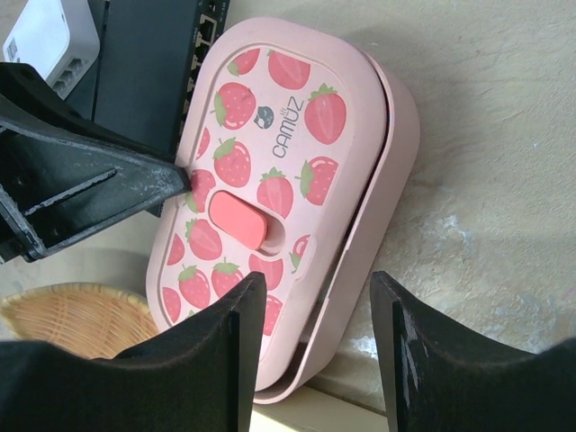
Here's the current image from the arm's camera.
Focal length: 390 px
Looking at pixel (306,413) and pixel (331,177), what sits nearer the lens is pixel (331,177).
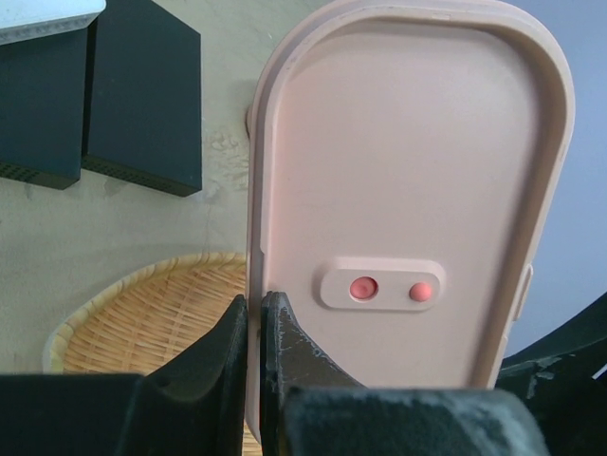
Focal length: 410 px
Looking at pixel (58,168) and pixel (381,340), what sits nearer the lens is pixel (381,340).
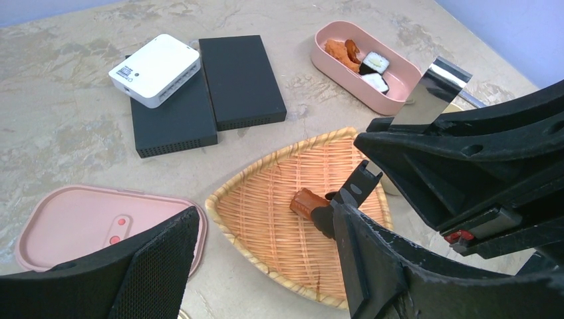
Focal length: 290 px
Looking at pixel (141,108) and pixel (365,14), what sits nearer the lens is pixel (141,108).
